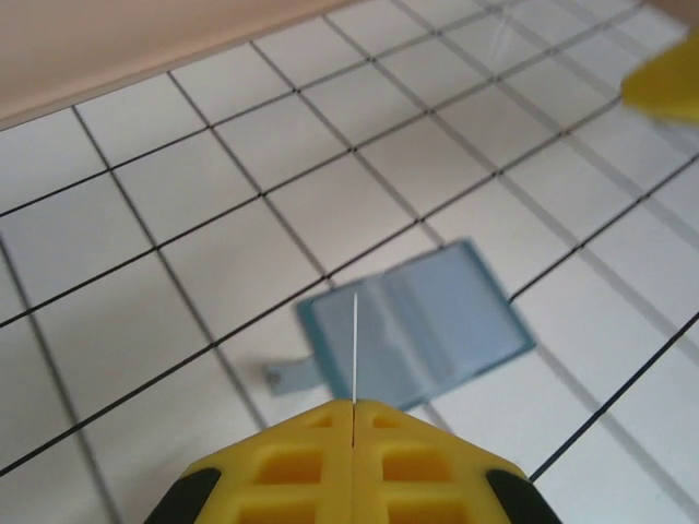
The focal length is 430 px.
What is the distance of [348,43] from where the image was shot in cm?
49.9

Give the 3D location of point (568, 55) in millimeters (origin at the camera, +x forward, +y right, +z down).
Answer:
(514, 266, -252)

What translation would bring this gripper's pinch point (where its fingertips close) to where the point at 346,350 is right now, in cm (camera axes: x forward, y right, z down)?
(21.7, -0.2, 2.8)

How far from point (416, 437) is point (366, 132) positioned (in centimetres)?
39.0

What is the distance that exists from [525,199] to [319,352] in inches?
9.44

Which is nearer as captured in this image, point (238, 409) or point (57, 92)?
point (238, 409)

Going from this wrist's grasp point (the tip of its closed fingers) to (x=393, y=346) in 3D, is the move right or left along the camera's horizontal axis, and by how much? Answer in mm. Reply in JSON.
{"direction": "right", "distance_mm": 32}

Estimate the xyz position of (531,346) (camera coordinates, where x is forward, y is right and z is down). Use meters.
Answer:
(0.325, 0.139, 0.062)

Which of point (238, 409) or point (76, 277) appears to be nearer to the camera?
point (238, 409)

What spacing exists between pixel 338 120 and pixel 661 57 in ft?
0.910

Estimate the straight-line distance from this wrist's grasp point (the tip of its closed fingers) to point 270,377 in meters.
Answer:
0.189

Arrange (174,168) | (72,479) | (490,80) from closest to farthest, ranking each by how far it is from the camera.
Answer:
(72,479) < (174,168) < (490,80)

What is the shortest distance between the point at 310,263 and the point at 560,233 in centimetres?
22.3

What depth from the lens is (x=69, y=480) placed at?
266mm

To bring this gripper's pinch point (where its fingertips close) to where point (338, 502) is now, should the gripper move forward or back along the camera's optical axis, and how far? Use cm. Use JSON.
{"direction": "back", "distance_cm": 3.8}

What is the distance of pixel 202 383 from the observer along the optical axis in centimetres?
30.0

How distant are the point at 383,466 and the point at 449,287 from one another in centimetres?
28.3

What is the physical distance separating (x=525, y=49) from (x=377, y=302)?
1.286ft

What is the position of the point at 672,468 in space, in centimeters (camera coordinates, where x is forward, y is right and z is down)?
(28.9, 21.9, 13.8)

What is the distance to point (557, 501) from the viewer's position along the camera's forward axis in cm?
27.5

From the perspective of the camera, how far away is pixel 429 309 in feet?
1.083

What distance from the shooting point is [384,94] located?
0.458 meters

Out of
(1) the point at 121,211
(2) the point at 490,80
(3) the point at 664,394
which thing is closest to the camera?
(3) the point at 664,394

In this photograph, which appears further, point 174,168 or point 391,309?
point 174,168

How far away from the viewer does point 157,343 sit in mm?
312

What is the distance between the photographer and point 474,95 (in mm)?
467

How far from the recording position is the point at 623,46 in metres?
0.531
